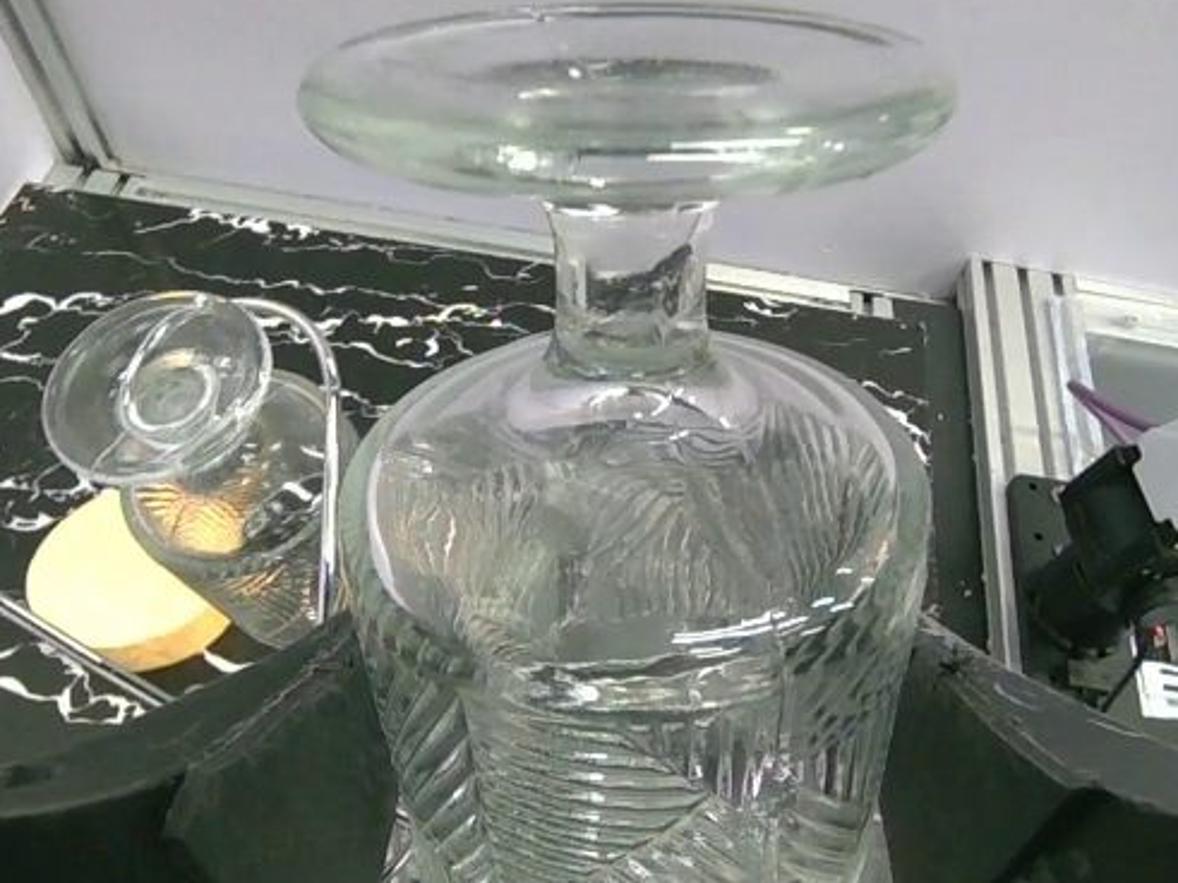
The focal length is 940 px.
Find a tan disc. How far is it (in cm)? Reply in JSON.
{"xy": [94, 579], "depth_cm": 51.2}
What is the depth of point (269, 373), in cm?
23.7
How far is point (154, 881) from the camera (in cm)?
6.9
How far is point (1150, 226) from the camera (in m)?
0.728
